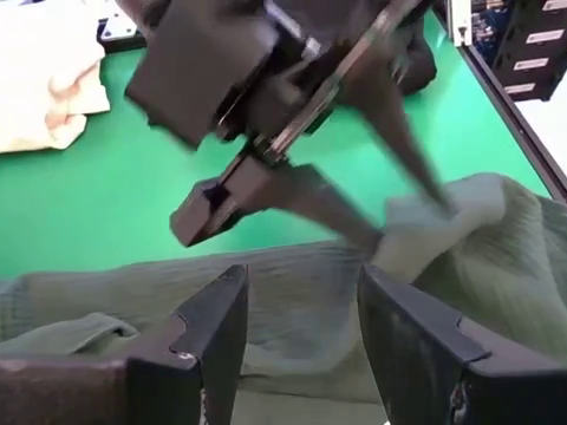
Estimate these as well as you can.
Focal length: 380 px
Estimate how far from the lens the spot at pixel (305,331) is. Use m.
roughly 0.252 m

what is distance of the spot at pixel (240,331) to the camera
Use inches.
roughly 3.5 in

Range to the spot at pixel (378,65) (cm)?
roughly 16.2 cm

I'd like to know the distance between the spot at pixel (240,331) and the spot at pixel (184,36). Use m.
roughly 0.097 m

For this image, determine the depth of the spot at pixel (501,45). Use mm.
roughly 560 mm

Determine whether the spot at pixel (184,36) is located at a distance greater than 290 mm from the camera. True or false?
false

